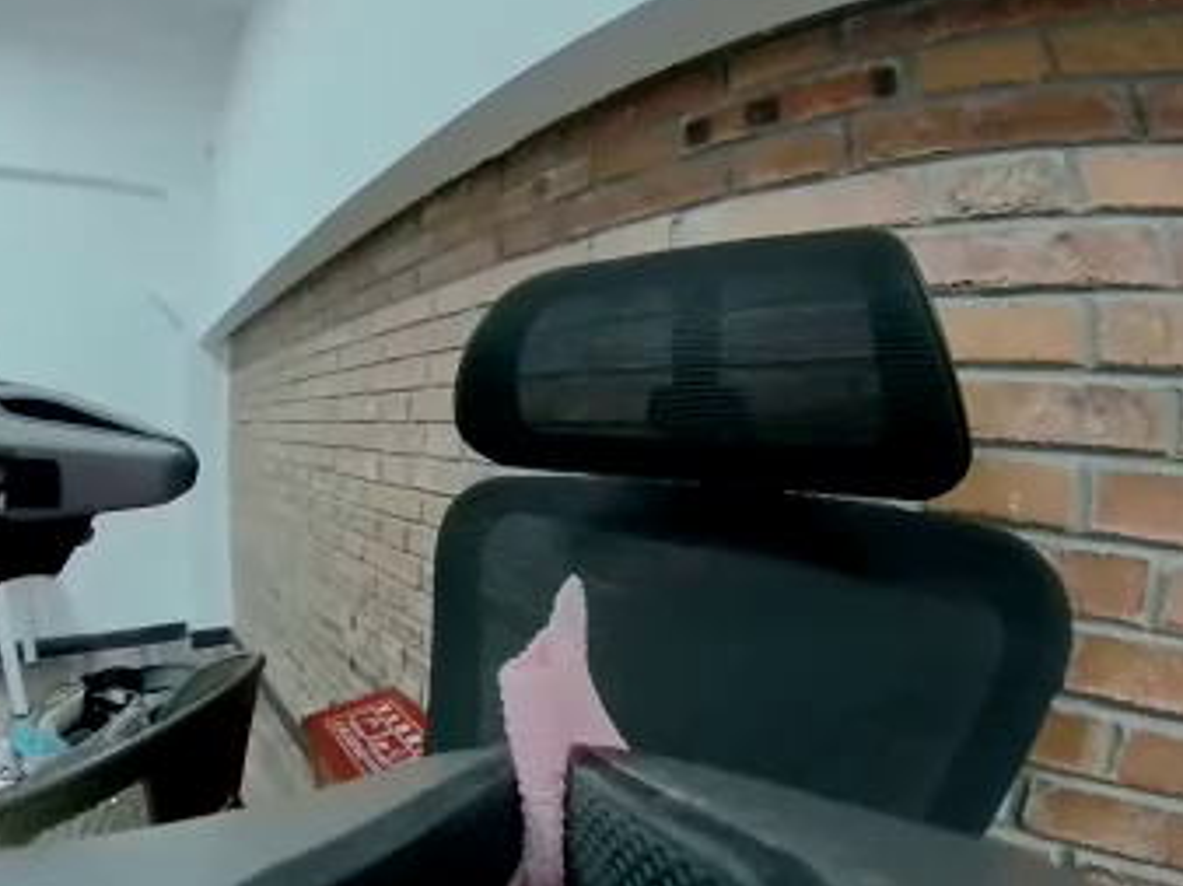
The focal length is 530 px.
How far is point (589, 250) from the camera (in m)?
0.653
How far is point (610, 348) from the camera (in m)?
0.400
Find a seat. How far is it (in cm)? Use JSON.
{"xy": [862, 653], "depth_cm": 34.2}
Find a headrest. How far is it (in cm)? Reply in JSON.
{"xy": [761, 362], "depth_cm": 33.3}
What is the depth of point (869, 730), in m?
0.324
